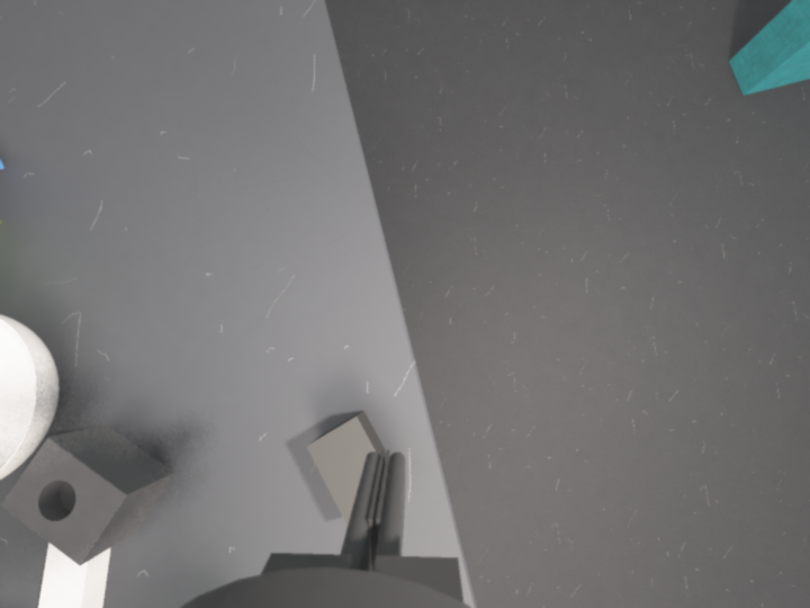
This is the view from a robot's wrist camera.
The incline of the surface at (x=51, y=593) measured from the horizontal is 0 degrees.
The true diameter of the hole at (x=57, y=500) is 3 centimetres.
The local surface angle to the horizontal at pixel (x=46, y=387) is 82 degrees.
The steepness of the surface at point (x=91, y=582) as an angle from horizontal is 90 degrees.
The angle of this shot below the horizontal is 81 degrees.
